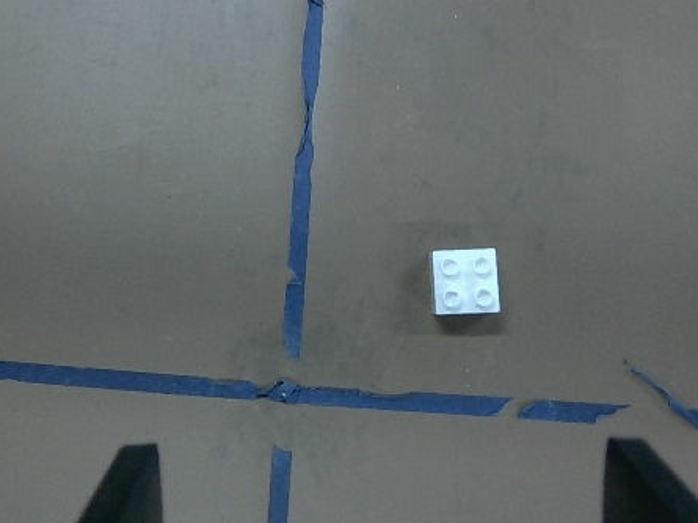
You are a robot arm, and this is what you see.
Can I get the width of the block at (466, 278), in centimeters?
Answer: 3.3 centimetres
